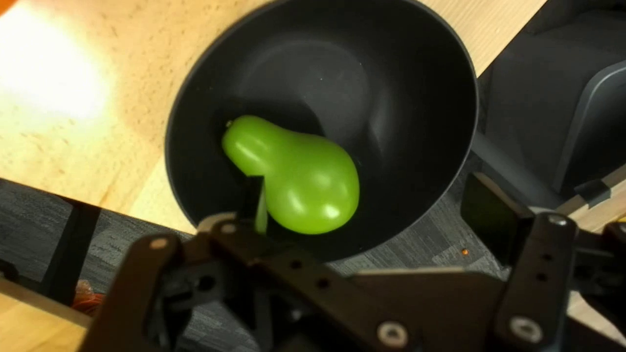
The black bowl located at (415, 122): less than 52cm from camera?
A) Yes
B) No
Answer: A)
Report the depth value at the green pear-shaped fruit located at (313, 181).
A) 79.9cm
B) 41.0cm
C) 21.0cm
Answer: C)
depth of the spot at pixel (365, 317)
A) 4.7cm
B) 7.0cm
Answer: B)
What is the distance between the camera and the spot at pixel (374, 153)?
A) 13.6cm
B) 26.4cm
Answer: B)
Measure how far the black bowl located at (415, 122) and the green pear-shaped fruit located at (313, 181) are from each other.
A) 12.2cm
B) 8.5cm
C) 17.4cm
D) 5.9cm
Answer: B)
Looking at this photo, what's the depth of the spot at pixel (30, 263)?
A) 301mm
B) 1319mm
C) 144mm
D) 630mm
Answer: B)
